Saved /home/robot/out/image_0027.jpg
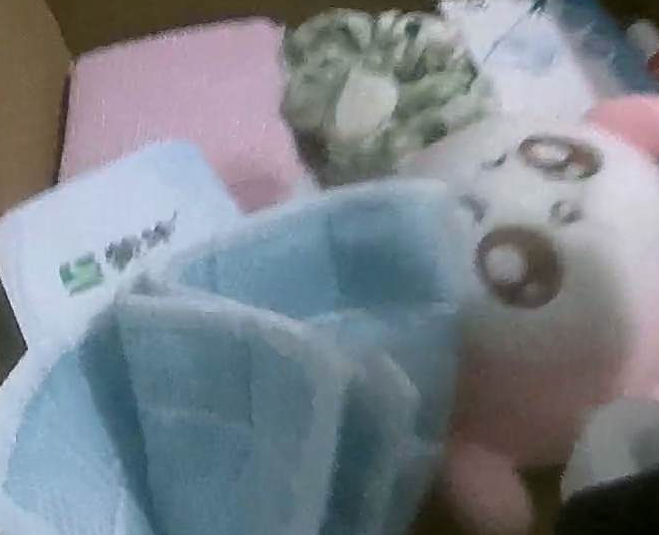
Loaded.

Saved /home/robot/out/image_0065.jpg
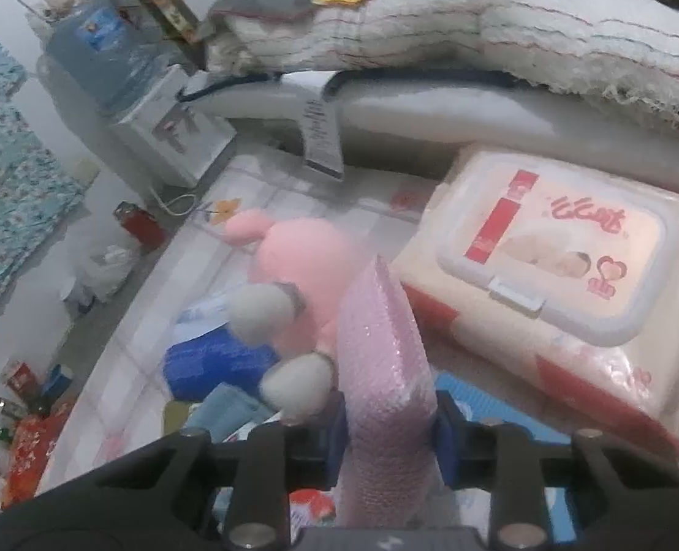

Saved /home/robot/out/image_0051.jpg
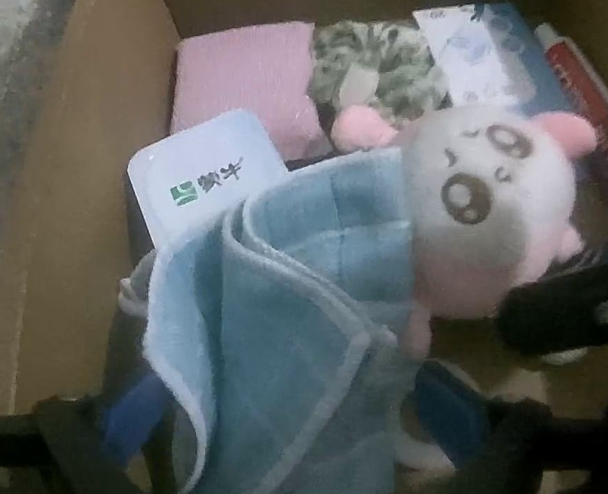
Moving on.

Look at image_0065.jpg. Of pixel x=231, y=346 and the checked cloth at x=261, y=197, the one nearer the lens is pixel x=231, y=346.
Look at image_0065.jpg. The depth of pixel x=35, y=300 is 138.7 centimeters.
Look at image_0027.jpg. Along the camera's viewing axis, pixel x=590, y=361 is 16.0 centimeters out.
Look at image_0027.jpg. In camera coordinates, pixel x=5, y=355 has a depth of 17.4 centimeters.
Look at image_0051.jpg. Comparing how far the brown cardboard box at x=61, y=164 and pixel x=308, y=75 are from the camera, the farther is pixel x=308, y=75.
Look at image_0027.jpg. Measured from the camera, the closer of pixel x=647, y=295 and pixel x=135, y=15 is pixel x=647, y=295.
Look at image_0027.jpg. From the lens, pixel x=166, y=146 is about 20.1 centimeters away.
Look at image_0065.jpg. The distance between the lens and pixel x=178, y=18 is 131.6 centimeters.
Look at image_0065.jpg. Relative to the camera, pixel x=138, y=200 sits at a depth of 156.2 centimeters.
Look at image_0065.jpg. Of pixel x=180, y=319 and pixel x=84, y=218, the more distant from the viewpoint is pixel x=84, y=218.
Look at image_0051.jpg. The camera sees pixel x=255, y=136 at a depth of 22.4 centimeters.
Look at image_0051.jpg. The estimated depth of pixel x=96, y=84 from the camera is 19.7 centimeters.
